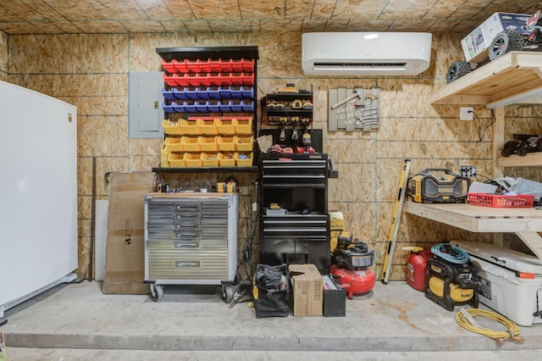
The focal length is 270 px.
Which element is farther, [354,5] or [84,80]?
[84,80]

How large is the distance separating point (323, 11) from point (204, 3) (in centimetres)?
118

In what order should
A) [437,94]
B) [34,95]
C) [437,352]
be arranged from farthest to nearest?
[437,94], [34,95], [437,352]

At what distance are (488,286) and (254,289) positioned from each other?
214cm

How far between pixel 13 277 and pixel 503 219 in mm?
4034

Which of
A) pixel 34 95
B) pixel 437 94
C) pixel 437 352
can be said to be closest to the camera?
pixel 437 352

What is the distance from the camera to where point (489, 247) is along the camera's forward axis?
8.80 feet

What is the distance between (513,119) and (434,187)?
140cm

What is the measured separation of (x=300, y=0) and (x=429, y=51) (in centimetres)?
148

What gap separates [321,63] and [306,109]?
0.55m

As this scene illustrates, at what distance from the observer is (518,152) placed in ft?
9.45

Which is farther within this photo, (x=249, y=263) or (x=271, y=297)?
(x=249, y=263)

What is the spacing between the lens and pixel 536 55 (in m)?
2.11

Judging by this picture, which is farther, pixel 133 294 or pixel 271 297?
pixel 133 294

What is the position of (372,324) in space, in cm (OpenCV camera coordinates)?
(84, 119, 221)

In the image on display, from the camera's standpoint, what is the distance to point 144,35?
316cm

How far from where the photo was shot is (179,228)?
2576 millimetres

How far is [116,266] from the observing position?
2807mm

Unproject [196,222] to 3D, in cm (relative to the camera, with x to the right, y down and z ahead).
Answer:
(-71, 40, 258)

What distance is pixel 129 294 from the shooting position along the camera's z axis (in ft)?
9.11

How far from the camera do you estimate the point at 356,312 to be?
7.93 feet

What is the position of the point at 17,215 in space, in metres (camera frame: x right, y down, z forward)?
(-2.22, 0.31, 2.35)

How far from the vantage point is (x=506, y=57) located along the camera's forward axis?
7.09ft
